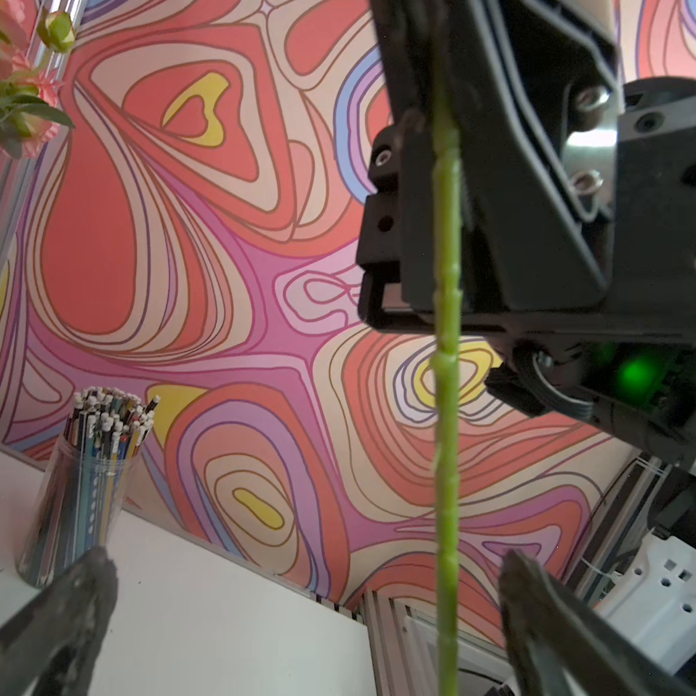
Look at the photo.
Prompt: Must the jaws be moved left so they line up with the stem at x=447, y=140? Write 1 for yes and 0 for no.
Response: 0

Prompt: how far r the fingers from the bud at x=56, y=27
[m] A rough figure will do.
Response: 0.44 metres

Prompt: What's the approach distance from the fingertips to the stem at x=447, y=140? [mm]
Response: 25 millimetres

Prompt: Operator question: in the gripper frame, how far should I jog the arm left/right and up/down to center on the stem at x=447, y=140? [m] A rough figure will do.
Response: 0.03 metres to the right / 0.09 metres up

